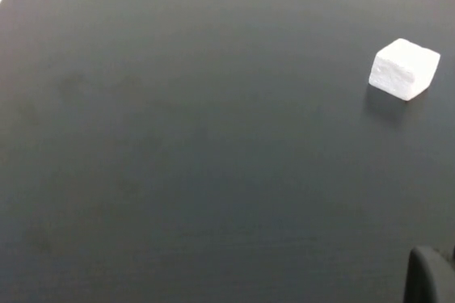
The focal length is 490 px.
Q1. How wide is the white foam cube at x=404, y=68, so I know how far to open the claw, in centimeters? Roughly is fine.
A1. 5 centimeters

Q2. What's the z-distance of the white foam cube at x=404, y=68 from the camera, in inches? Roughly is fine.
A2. 14 inches

